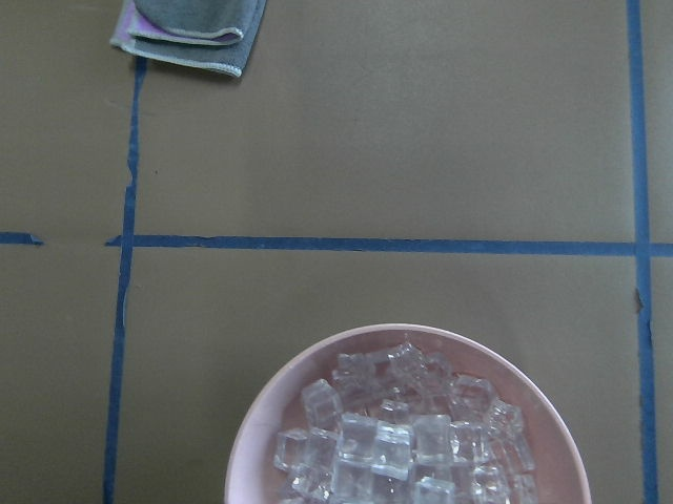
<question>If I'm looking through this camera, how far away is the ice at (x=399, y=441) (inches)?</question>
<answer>Depth: 12.1 in.</answer>
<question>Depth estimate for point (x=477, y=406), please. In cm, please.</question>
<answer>Estimated at 32.0 cm.</answer>
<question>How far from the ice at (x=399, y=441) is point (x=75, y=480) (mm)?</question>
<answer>Close to 268 mm.</answer>
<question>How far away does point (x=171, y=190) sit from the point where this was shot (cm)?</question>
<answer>That's 40.5 cm.</answer>
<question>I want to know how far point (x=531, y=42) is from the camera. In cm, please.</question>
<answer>It's 39.0 cm away.</answer>
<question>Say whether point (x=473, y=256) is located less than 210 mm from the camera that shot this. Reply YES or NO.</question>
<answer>NO.</answer>
